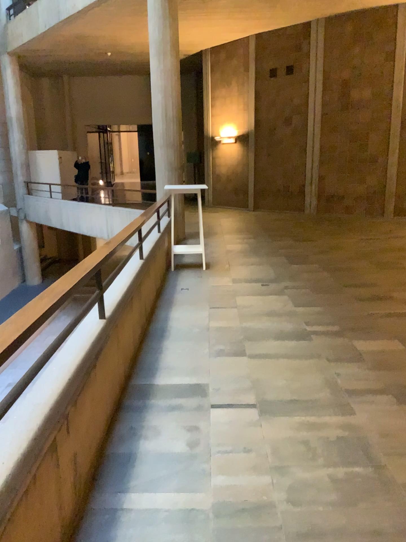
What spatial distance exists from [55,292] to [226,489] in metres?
1.25

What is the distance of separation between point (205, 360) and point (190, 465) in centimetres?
126

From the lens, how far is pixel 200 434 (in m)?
2.60

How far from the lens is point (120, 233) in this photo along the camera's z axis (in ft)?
11.3

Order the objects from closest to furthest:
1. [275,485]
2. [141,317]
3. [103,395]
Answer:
1. [275,485]
2. [103,395]
3. [141,317]

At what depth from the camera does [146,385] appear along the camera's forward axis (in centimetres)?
318

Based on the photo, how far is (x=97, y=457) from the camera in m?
2.37

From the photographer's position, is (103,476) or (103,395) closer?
(103,476)

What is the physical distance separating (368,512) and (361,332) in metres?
2.20

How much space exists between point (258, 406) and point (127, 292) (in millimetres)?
1358

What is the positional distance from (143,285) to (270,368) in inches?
59.6

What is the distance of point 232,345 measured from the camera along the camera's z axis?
3.81 m

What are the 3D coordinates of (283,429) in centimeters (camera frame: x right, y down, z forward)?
(47, 96, 262)

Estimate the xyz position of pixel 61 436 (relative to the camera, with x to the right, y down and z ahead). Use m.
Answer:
(-0.59, 0.71, 1.88)

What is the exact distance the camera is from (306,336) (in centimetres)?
394

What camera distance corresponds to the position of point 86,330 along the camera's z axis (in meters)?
2.61

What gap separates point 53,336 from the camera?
6.64 feet

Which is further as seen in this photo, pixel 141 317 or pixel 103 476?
pixel 141 317

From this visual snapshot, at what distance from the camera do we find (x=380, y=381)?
124 inches

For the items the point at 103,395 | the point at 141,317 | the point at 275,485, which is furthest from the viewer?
the point at 141,317

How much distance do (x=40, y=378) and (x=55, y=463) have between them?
486 millimetres

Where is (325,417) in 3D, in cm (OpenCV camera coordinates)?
(75, 92, 273)
